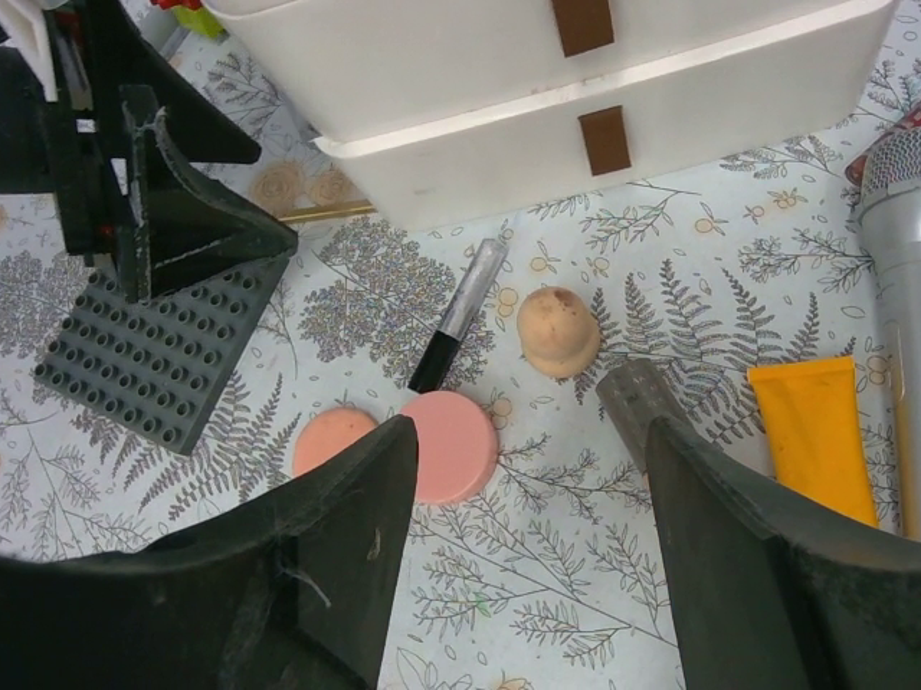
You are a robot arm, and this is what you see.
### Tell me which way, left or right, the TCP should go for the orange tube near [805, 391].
right

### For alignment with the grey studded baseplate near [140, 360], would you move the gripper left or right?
left

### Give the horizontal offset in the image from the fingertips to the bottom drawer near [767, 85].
right 10.7cm

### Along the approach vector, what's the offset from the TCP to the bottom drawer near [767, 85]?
19.2cm

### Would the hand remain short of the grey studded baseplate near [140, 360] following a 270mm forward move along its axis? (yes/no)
no

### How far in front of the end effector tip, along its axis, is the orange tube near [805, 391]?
8.2cm

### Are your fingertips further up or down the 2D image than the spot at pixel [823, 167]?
down

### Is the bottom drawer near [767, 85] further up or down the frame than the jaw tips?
up

